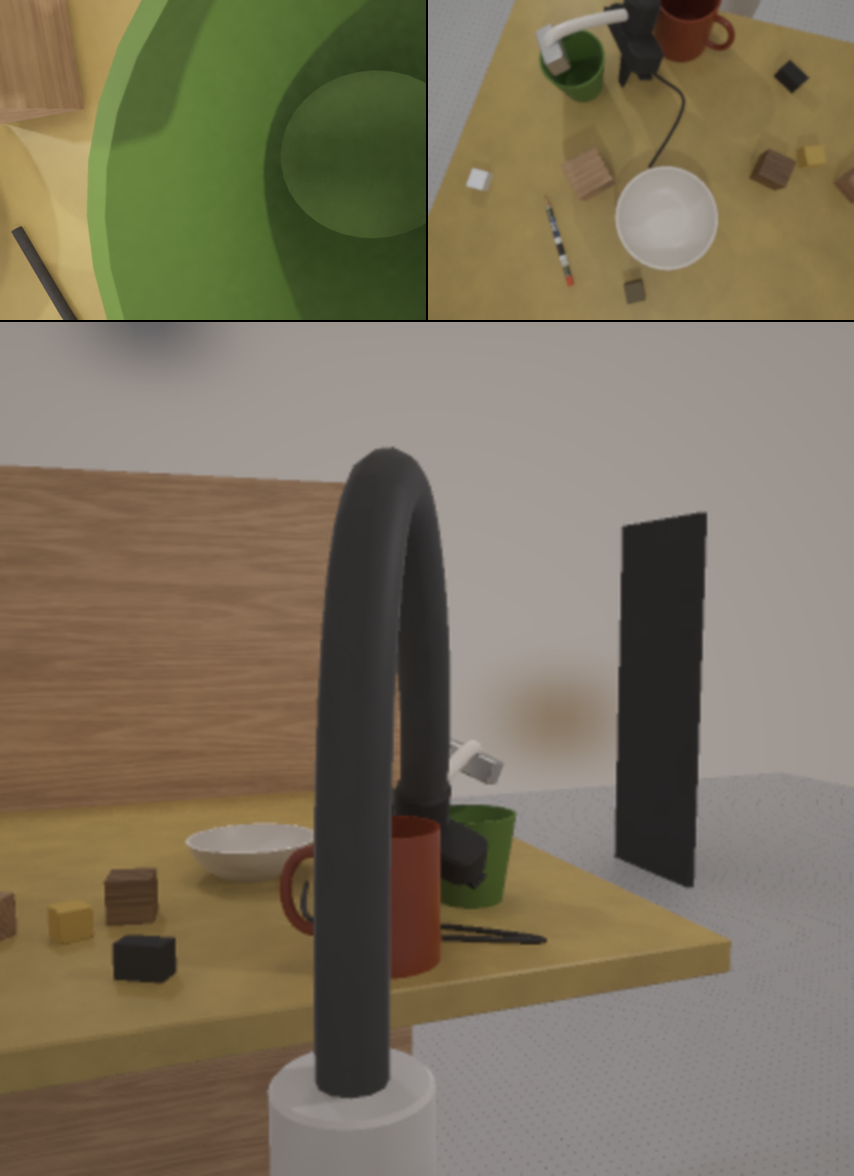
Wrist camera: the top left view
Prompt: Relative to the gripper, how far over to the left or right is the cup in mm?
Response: left: 8 mm

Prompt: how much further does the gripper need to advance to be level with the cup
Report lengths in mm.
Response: 11 mm

